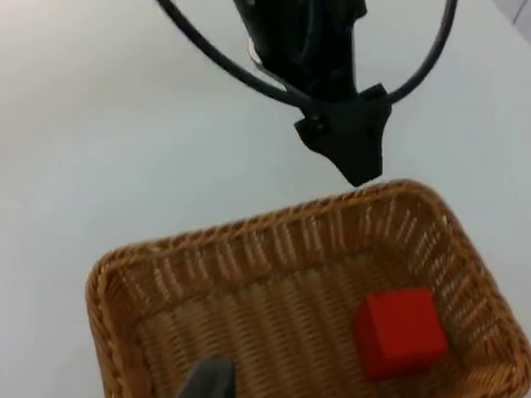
3D dist the block at 399,334 to the basket at 263,292 - 4.7 inches.
the block width estimate - 2.6 inches.
the basket depth estimate - 21.6 inches.
the block depth - 19.0 inches.
